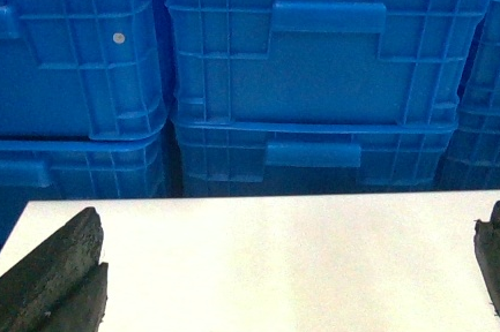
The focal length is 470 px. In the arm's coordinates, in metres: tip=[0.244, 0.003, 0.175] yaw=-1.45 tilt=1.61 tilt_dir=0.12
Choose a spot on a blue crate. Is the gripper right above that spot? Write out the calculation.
Blue crate: pixel (320, 47)
Spot straight below the gripper: below the picture
Offset right in the picture ≈ 0.055 m
Offset up in the picture ≈ 0.348 m
Picture right, in the arm's axes = (cos(yaw), sin(yaw)) = (cos(-1.45), sin(-1.45)) = (0.121, -0.993)
Picture up, in the arm's axes = (-sin(yaw), cos(yaw)) = (0.993, 0.121)
Move = offset right · picture right + offset up · picture up = 0.055 · (0.121, -0.993) + 0.348 · (0.993, 0.121) = (0.352, -0.013) m
New position = tip + move = (0.244, 0.003) + (0.352, -0.013) = (0.596, -0.010) m
Length of the move = √(0.352² + (-0.013)²) = 0.352 m
Lined up (within 0.02 m)? 0.352 ≥ 0.02, so no
